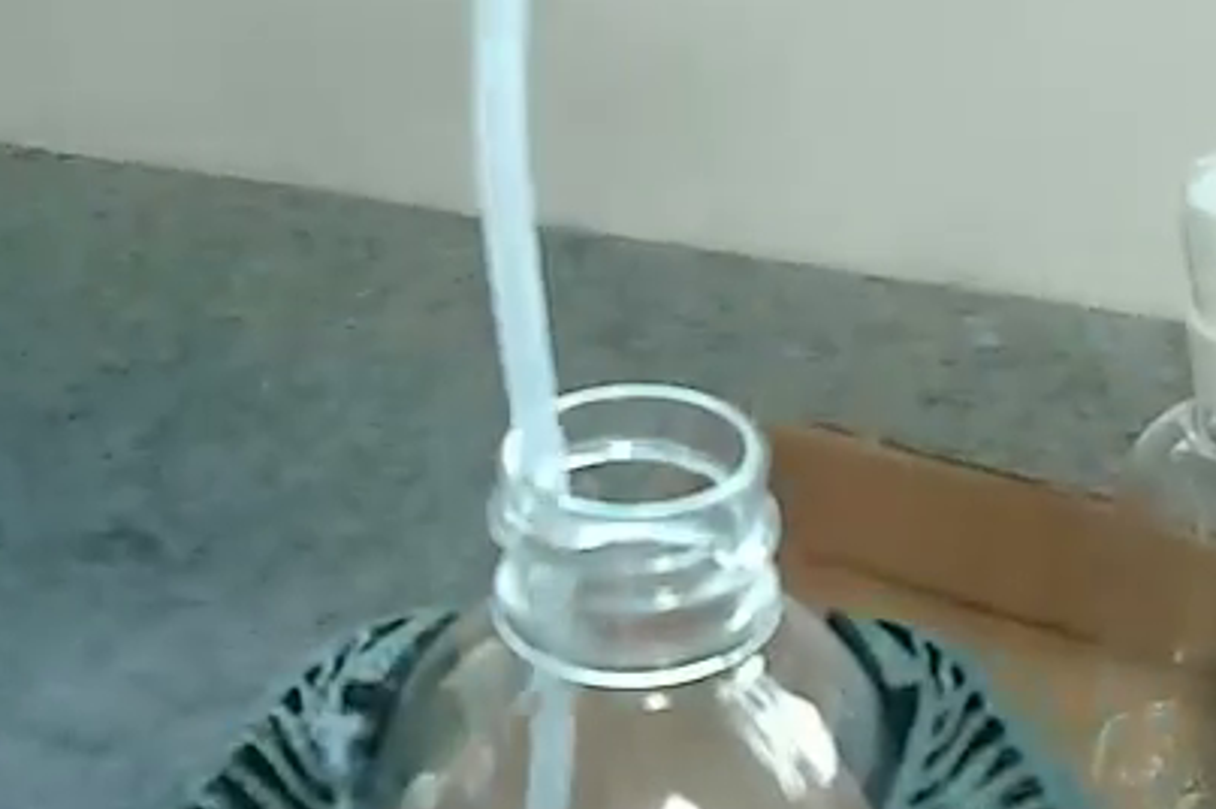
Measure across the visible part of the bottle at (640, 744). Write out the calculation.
True size: about 3.8 cm
Edges: (381, 744), (882, 744)
Size in pixels = 882 - 381 = 501 px
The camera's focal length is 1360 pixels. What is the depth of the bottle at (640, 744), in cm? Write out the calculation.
Distance from the camera = focal length * true size / size in pixels = 1360 * 3.8 / 501 = 10.3 cm
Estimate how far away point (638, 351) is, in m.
0.437
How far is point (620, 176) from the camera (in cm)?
49.6
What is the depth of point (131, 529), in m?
0.377
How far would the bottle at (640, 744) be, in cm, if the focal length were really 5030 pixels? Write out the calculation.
Distance from the camera = focal length * true size / size in pixels = 5030 * 3.8 / 501 = 38.2 cm
